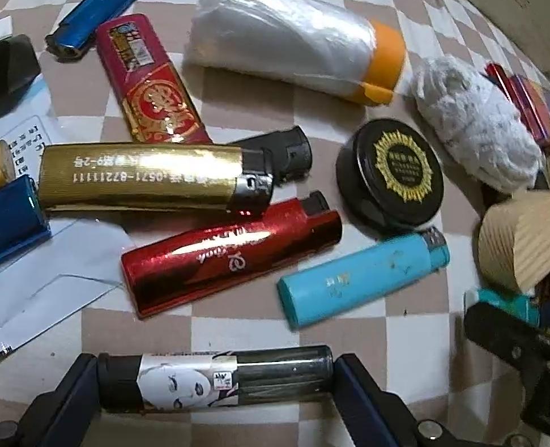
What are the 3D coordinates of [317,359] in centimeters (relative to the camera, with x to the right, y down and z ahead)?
(1.5, 4.5, 11.1)

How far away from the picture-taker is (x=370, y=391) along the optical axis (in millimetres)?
88

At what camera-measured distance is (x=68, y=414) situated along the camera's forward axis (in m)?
0.068

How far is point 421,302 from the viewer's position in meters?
0.162

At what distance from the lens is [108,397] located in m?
0.092

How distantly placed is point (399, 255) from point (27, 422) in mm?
149

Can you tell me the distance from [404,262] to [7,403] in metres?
0.181

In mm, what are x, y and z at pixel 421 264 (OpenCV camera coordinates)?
(68, 17, 149)

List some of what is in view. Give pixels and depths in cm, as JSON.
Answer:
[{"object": "face label", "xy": [215, 380], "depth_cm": 10.1}]

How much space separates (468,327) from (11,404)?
0.697 feet

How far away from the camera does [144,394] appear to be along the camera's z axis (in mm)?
96

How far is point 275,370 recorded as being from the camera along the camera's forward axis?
0.107m

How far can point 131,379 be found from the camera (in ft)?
0.314

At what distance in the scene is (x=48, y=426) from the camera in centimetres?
5.8
